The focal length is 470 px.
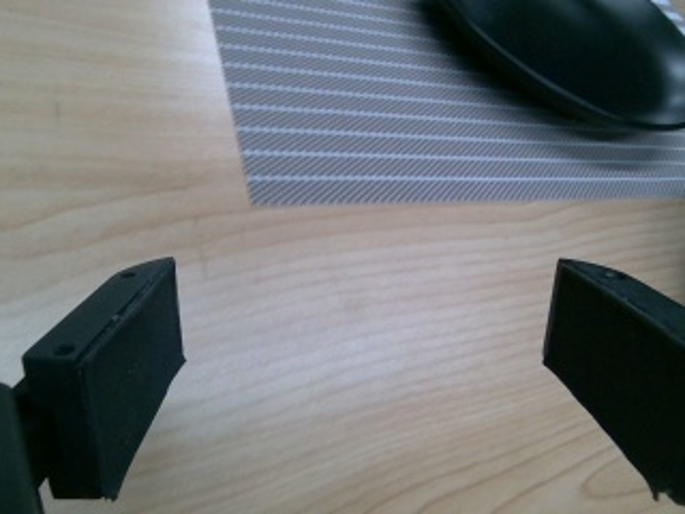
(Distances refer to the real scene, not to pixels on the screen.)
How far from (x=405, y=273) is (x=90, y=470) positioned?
13.4cm

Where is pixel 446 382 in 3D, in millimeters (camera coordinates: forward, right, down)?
(164, 36, 44)

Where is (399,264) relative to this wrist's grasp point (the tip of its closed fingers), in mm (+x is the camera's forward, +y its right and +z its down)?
(69, 17, -5)

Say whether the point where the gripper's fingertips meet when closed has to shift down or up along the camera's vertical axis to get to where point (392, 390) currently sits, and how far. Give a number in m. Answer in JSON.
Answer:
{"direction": "down", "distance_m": 0.037}

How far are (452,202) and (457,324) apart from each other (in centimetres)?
6.0

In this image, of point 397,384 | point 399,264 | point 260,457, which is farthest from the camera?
point 399,264

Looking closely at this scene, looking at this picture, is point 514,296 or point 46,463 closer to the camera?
point 46,463

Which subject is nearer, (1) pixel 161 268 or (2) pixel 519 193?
(1) pixel 161 268

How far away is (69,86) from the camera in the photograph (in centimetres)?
16.9

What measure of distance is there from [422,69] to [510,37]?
0.078 m

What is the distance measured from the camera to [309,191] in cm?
18.5

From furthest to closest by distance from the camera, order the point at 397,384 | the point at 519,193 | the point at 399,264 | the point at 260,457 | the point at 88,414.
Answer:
the point at 519,193
the point at 399,264
the point at 397,384
the point at 260,457
the point at 88,414

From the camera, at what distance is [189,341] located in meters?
0.139

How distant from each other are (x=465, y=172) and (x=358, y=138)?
55 millimetres

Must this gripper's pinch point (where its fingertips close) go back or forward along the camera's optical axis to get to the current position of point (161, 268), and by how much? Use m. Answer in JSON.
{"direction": "back", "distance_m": 0.028}

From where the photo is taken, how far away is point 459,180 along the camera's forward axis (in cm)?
21.9

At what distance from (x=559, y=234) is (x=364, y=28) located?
5.87 inches

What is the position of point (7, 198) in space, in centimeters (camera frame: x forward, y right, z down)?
(14.1, -10.5, -1.8)

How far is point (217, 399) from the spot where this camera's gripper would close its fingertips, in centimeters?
5.7

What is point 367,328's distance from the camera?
16.3cm

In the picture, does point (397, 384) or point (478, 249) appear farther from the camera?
point (478, 249)

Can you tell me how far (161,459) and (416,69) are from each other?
22.1cm

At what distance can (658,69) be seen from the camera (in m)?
0.323

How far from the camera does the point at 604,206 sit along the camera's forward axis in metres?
0.250

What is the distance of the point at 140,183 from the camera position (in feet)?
0.524

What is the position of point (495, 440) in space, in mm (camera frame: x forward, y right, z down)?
(160, 52, 62)

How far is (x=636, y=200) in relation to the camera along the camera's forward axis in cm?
26.4
